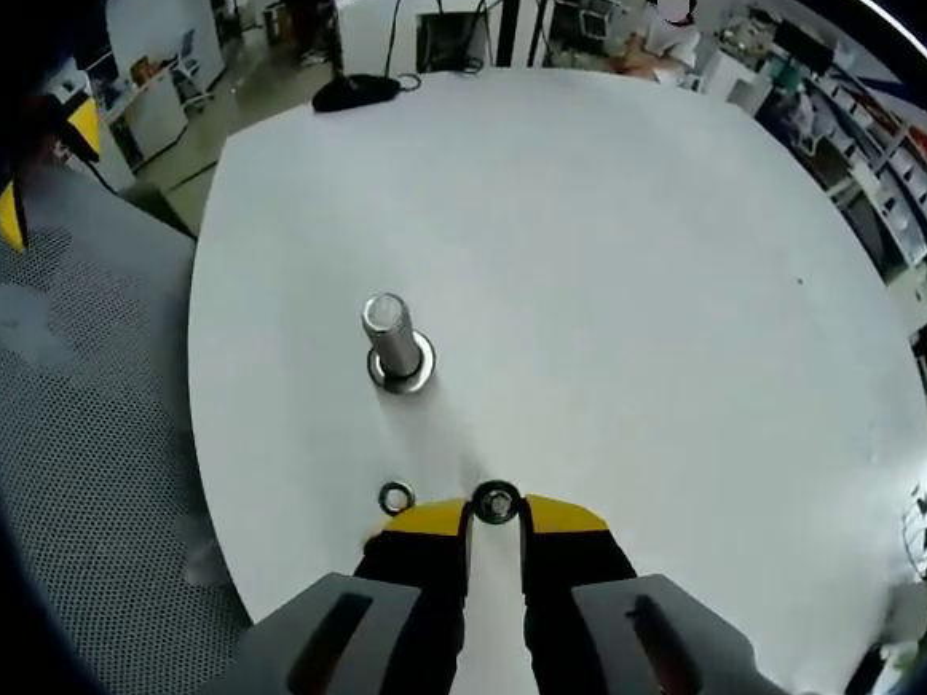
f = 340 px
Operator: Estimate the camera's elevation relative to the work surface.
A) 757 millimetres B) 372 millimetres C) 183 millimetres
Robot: C
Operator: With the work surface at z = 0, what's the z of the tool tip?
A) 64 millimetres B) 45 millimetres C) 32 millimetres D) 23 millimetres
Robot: B
